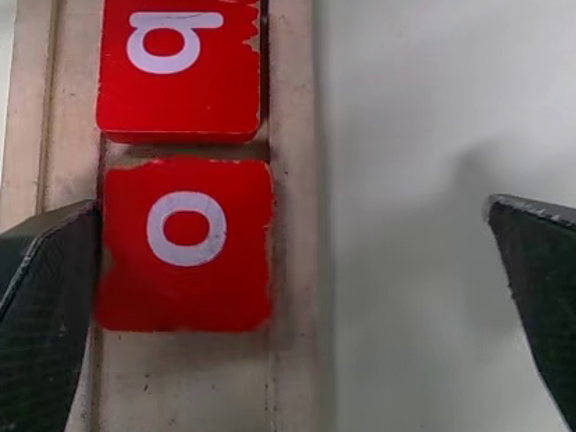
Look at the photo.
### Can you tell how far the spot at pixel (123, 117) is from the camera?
10.1 cm

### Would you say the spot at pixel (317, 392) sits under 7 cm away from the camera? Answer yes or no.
no

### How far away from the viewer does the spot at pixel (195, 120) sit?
10.3 cm

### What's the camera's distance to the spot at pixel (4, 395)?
6.2 cm

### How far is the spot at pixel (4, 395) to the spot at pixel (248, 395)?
5.3 cm

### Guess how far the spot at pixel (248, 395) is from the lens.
10.7 cm

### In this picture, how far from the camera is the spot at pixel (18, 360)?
6.5 cm

